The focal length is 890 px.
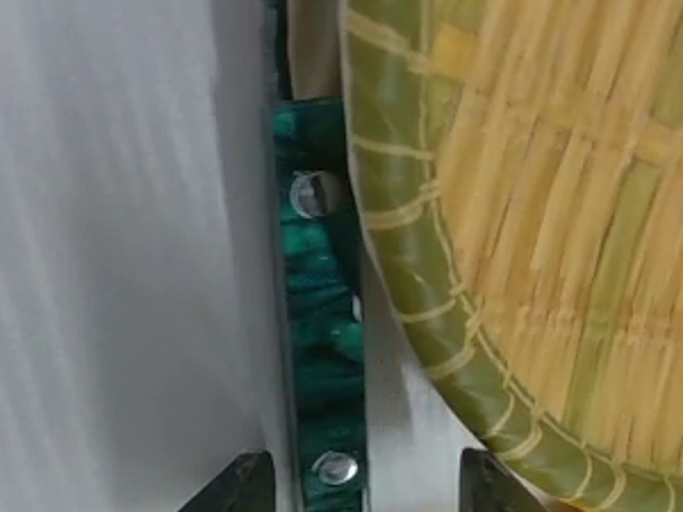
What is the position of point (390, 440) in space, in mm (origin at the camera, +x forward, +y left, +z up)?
(150, -8, -32)

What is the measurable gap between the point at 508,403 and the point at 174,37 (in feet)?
0.233

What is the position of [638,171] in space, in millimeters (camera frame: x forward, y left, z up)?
(141, -47, 13)

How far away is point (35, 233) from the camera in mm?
120

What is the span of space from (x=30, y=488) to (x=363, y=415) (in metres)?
0.051

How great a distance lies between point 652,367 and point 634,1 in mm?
60

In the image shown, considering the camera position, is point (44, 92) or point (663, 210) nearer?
point (44, 92)

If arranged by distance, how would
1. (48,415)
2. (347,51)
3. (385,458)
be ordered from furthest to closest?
1. (385,458)
2. (48,415)
3. (347,51)

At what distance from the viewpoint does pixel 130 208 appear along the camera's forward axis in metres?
0.124

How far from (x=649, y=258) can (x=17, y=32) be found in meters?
0.100

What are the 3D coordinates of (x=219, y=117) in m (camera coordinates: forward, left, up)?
(0.124, 0.016, 0.018)

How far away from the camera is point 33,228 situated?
0.394ft

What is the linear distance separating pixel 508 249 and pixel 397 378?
0.029m

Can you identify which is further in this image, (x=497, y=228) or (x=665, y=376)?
(x=665, y=376)

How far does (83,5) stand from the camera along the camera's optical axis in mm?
114

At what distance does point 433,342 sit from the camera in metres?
0.124

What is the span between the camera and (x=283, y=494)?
0.481 feet

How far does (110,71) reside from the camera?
11.8cm

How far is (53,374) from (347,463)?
4.7 centimetres

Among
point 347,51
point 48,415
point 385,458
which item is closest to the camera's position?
point 347,51

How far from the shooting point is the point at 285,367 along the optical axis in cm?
13.6

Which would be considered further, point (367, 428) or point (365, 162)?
point (367, 428)

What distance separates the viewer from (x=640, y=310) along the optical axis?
14.8 centimetres
